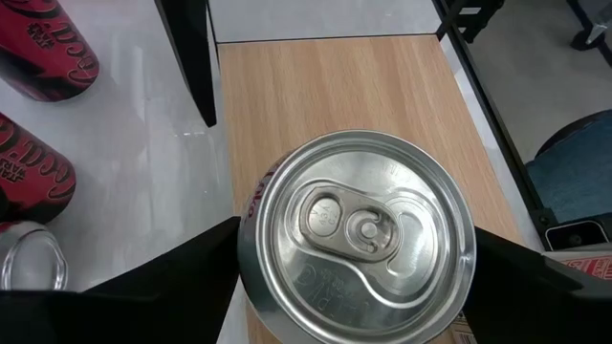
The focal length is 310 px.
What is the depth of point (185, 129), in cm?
26.4
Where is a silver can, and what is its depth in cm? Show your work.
Pixel: (358, 240)
Edge pixels: (239, 236), (474, 236)
Apparent span = 474 - 239 = 235 px
Real span ~ 6.1 cm
Depth = focal length * real span / apparent span = 310 * 6.1 / 235 = 8.0 cm
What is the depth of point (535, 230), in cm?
26.8
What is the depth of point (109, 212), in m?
0.231
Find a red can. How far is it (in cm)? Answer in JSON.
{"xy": [50, 67], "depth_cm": 22.3}
